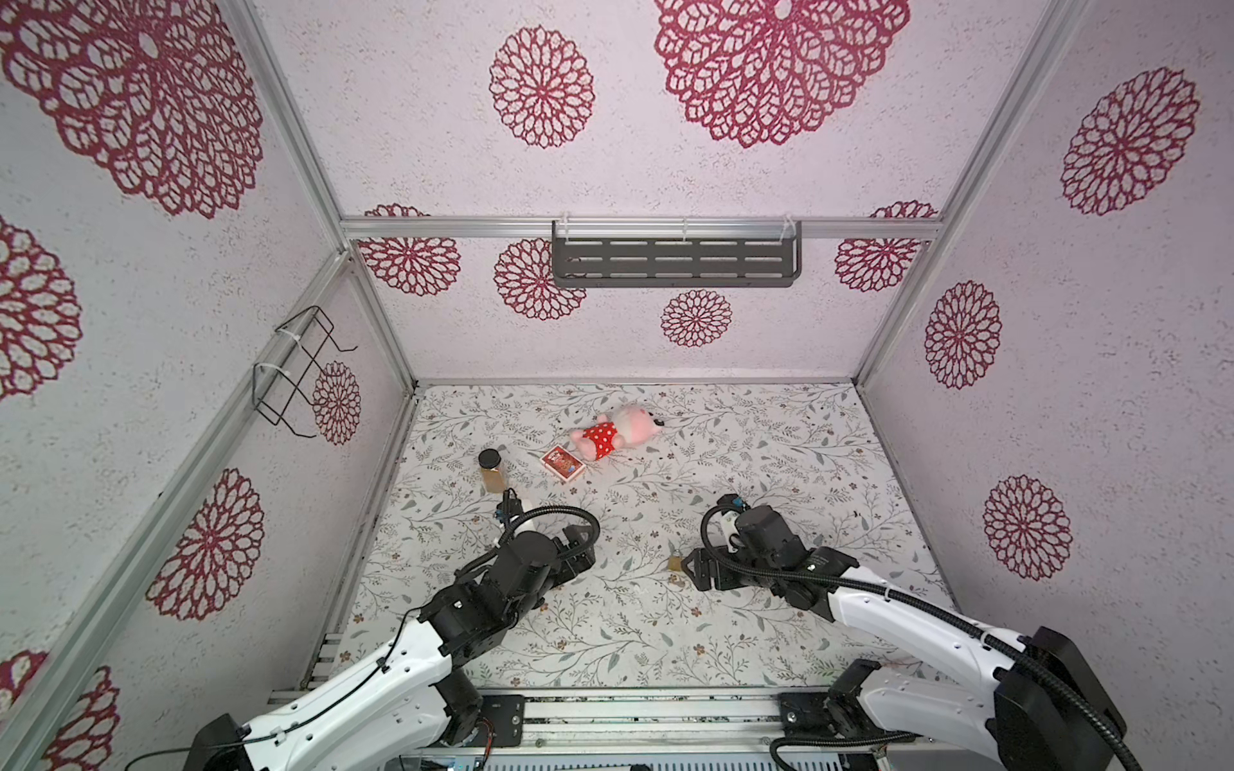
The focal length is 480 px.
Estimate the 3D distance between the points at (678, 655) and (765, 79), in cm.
96.3
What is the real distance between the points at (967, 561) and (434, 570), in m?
1.017
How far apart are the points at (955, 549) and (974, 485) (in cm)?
14.1
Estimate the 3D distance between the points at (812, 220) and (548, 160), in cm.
52.3
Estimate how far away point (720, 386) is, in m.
1.231
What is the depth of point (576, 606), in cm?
87.4
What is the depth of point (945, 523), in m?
0.983
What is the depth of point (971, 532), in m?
0.910
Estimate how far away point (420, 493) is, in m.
1.030
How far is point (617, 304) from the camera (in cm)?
111.1
